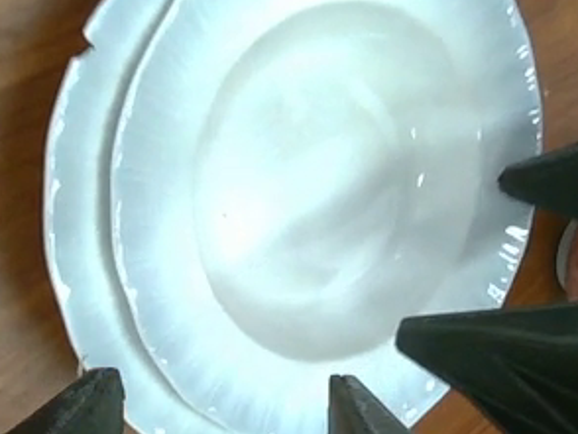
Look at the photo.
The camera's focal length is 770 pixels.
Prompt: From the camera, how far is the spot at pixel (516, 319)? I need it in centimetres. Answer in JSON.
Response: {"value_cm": 21.4}

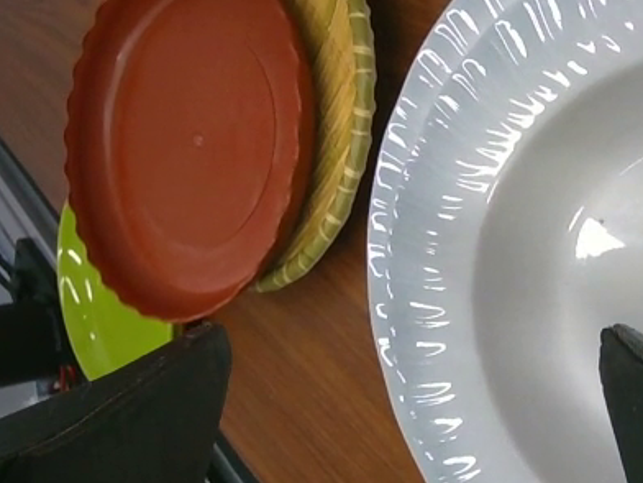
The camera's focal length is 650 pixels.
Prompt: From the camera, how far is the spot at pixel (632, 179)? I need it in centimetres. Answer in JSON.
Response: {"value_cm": 16.3}

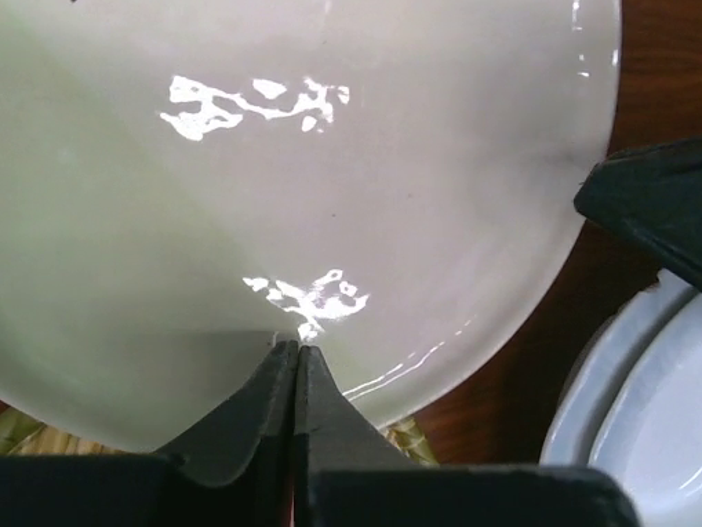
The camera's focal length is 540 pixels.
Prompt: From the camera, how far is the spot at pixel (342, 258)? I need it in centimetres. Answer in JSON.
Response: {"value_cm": 16.4}

